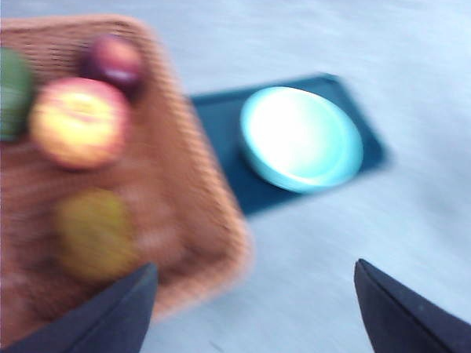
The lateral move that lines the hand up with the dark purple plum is 5 inches left.
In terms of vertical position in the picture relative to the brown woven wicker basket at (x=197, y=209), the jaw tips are further down.
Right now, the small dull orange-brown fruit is 7 inches from the gripper tips.
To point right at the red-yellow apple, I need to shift 5 inches left and 1 inch up.
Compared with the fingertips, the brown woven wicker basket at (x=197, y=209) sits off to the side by 2 inches left.
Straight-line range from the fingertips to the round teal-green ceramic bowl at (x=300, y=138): 12 inches.
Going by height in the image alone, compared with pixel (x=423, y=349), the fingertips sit higher.
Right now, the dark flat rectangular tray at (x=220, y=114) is 13 inches from the gripper tips.
